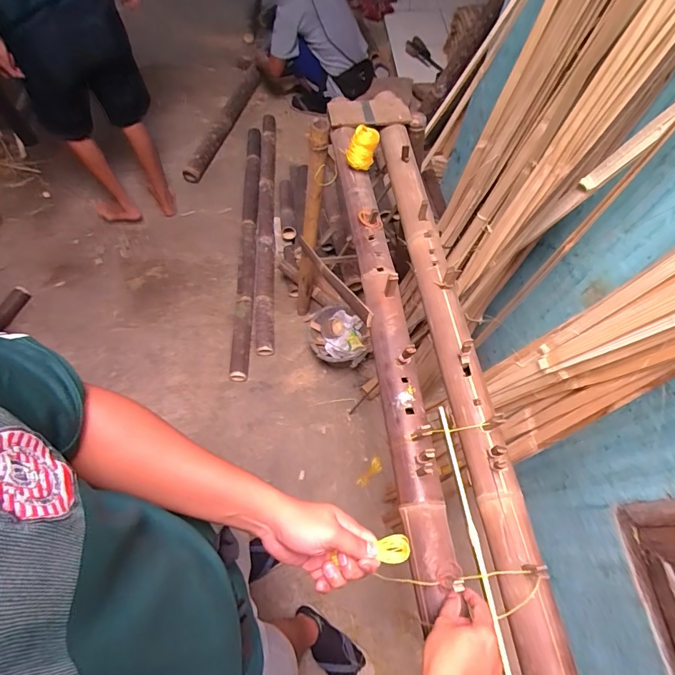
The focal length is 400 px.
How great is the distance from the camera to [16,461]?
9.55 inches

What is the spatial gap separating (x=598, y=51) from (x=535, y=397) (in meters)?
0.617

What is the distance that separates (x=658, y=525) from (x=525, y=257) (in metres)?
0.652

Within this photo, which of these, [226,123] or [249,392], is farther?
[226,123]

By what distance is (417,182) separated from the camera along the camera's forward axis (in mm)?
897

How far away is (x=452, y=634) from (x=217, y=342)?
1.367 meters

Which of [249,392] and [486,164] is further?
[249,392]

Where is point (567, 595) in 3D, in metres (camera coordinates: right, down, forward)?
(0.601, 0.676, 1.051)

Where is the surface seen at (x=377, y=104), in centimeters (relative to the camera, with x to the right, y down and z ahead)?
(10.2, -58.8, 101.6)

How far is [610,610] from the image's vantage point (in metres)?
0.902

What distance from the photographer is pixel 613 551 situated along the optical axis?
2.892ft

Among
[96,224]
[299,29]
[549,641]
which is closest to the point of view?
[549,641]

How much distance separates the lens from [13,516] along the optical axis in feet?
0.703

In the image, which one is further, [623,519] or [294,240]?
[294,240]

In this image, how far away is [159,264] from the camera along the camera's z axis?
1.768m

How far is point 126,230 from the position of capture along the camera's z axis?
70.05 inches

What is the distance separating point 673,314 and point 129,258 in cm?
186.0

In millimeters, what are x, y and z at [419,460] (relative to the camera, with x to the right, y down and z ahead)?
(124, 187, 609)

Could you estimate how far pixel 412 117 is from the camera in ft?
3.272

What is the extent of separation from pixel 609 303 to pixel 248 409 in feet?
4.064

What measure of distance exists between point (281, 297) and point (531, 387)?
123.0cm

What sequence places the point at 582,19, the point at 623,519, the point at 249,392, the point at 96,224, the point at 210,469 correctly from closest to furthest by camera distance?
the point at 210,469, the point at 582,19, the point at 623,519, the point at 249,392, the point at 96,224

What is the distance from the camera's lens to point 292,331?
172.0cm
